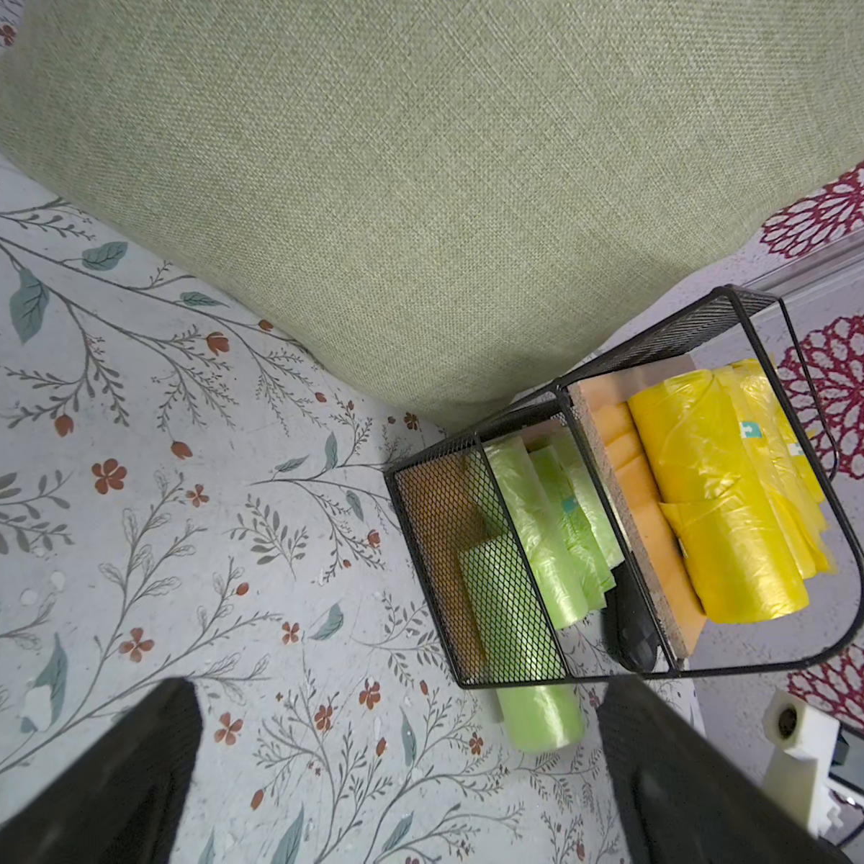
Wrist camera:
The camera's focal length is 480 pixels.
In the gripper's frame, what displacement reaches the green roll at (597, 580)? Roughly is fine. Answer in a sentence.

Move 157 millimeters right, 204 millimeters down and 248 millimeters forward.

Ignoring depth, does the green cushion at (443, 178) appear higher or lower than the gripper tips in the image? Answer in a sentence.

The green cushion at (443, 178) is higher in the image.

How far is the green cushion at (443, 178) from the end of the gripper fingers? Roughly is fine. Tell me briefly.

roughly 197 millimeters

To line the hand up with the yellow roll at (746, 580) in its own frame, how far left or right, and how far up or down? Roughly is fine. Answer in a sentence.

Go 179 millimeters right and 97 millimeters down.

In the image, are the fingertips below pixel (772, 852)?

No.

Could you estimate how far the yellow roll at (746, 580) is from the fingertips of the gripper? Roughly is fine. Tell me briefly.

244 millimeters, roughly.

